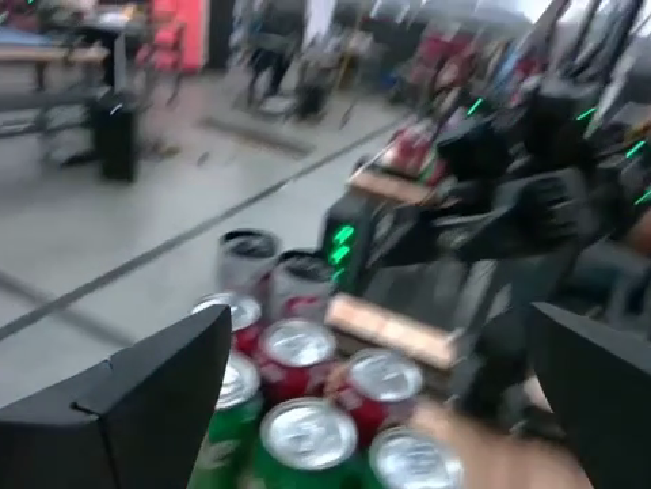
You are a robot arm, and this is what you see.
Ranking pixel (263, 135) and pixel (33, 103) by distance from the camera, which comes out farther?
In this photo, of pixel (263, 135) and pixel (33, 103), the more distant one is pixel (263, 135).
I want to know how far pixel (171, 151) is from pixel (570, 230). No need to be exact.
The distance of pixel (171, 151) from pixel (570, 230) is about 4.2 metres.
Please tell me whether pixel (73, 159) or pixel (171, 151) is farther from the camera.
Between pixel (73, 159) and pixel (171, 151), the more distant from the lens is pixel (171, 151).
does pixel (57, 86) sit closer to the lens than pixel (322, 80) does
Yep.
Tell me if pixel (570, 230) is beyond 0.6 metres from the camera.
Nope.
